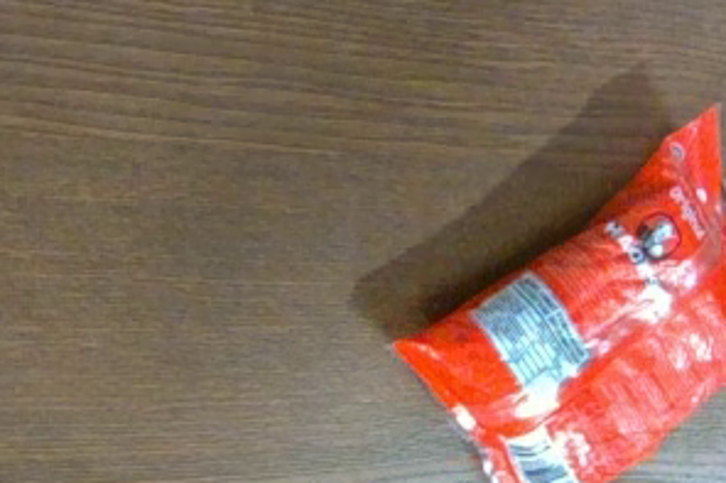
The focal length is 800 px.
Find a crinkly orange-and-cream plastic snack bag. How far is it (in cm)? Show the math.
Position in the image: (592, 346)
Opposite edges: (564, 243), (692, 411)
Size in the image = sqrt((692 - 564)^2 + (411 - 243)^2) = 211 px
Physical size ≈ 8.8 cm
Depth = focal length * physical size / size in the image = 800 * 8.8 / 211 = 33.4 cm
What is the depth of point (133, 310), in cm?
31.7
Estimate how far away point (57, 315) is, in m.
0.31
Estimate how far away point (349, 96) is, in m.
0.32
